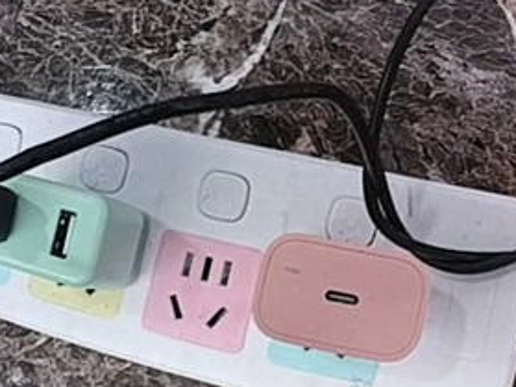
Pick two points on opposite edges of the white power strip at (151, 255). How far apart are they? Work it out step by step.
Real span ≈ 7.6 cm
Endpoints: (129, 357), (179, 131)
Span in pixels = √((179 − 129)² + (357 − 131)²) = 231 px
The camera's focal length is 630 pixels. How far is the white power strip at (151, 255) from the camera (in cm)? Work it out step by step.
Distance = focal length × real span / span in pixels = 630 × 7.6 / 231 = 20.7 cm
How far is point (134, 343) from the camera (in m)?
0.195
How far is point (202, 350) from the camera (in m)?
0.192
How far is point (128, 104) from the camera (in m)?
0.246
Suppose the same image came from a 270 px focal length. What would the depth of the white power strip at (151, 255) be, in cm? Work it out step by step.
Distance = focal length × real span / span in pixels = 270 × 7.6 / 231 = 8.9 cm
